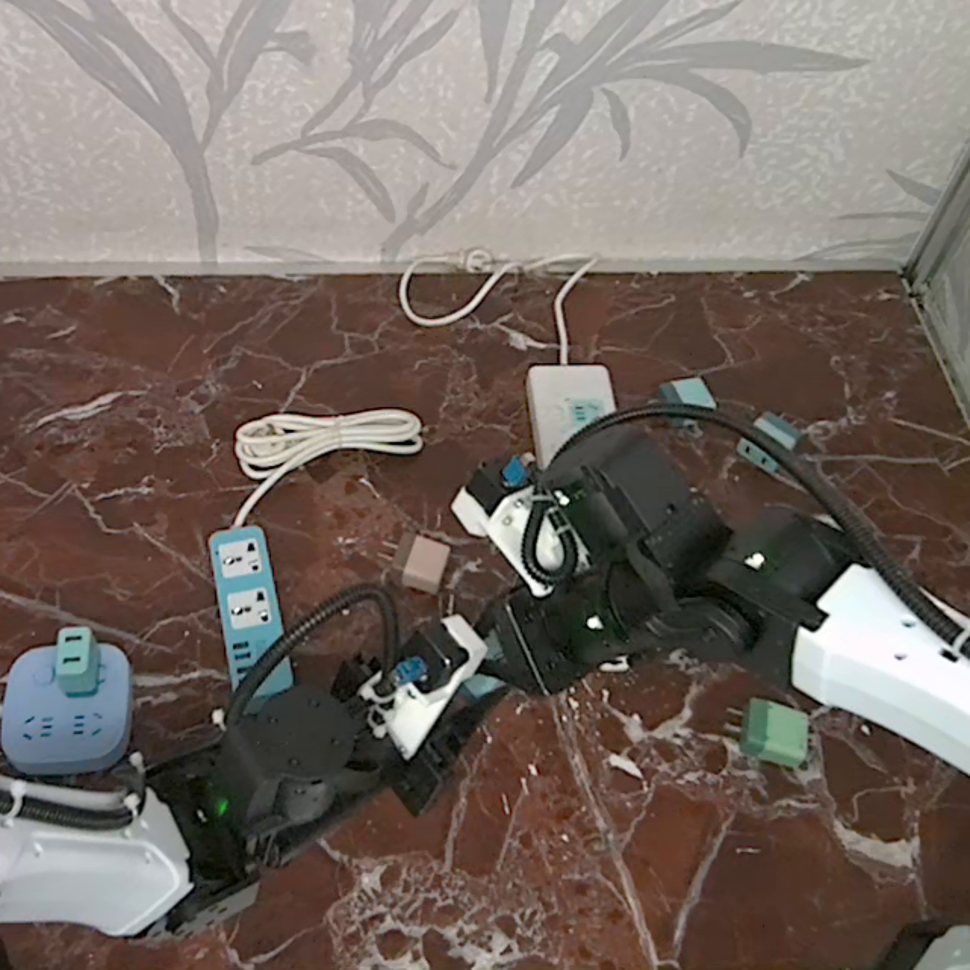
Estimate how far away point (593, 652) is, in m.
0.68
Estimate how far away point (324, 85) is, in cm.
111.1
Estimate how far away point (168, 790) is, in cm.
65.5
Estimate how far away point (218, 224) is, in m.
1.25
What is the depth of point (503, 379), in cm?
115.7
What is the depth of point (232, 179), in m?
1.20
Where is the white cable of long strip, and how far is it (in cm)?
(586, 262), 125.6 cm
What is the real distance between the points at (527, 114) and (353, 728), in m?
0.68
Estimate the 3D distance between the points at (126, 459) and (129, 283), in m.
0.24
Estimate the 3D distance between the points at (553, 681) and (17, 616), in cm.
52.0
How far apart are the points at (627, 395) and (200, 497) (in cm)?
44.2
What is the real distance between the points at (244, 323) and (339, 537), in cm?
29.1
